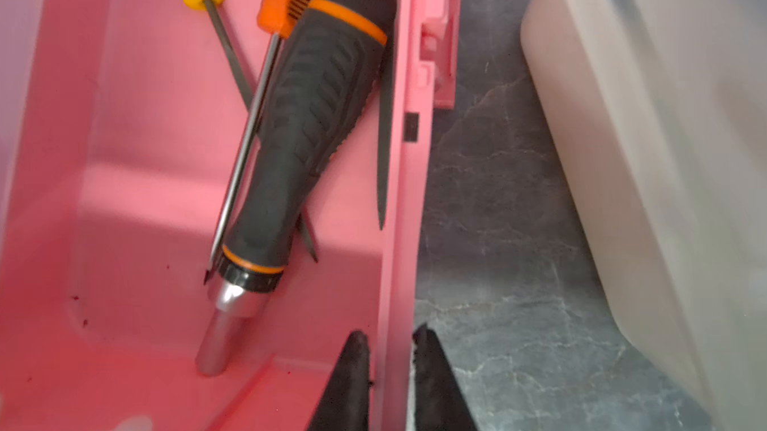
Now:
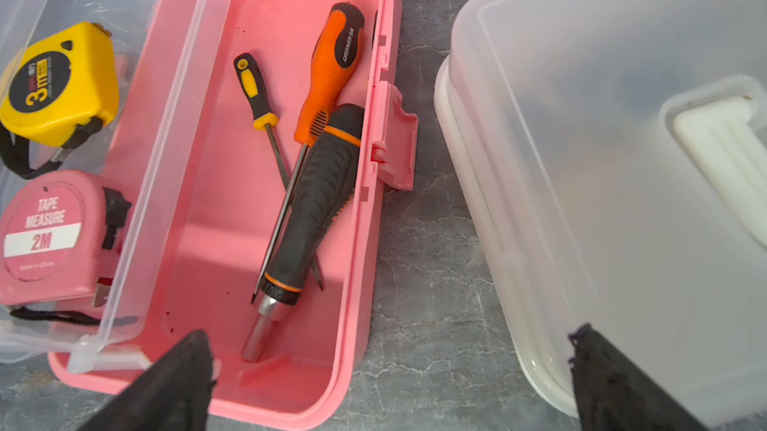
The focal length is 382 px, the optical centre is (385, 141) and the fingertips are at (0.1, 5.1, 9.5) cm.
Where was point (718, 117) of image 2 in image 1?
out of view
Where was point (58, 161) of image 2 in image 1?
out of view
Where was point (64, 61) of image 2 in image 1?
out of view
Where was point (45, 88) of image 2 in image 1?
out of view
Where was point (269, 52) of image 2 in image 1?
out of view
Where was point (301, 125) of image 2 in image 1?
[270, 1]
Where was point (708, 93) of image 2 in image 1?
out of view
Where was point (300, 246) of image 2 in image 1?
[279, 204]
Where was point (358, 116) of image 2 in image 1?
out of view
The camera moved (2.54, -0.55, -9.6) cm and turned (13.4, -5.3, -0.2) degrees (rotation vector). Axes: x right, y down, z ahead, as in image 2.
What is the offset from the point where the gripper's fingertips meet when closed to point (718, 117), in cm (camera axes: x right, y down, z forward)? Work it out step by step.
Same point in image 1: out of view, so can't triangulate
Depth by eye ≈ 13.4 cm
Right of the camera = (x - centre x) × depth / focal length = (718 - 385) × 13.4 / 382 = 11.7 cm
Down from the camera = (y - centre y) × depth / focal length = (117 - 141) × 13.4 / 382 = -0.8 cm
Offset = (right, down, depth) - fingertips = (11.7, -0.8, 13.4) - (0.1, 5.1, 9.5) = (11.6, -5.9, 3.9) cm
If I closed now, would that point be between the fingertips? no
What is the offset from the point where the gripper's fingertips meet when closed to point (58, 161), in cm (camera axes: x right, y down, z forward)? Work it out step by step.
Same point in image 1: out of view, so can't triangulate
Depth by eye ≈ 19.6 cm
Right of the camera = (x - centre x) × depth / focal length = (58 - 385) × 19.6 / 382 = -16.8 cm
Down from the camera = (y - centre y) × depth / focal length = (161 - 141) × 19.6 / 382 = 1.0 cm
Offset = (right, down, depth) - fingertips = (-16.8, 1.0, 19.6) - (0.1, 5.1, 9.5) = (-16.9, -4.1, 10.1) cm
If I closed now, would that point be between the fingertips? no
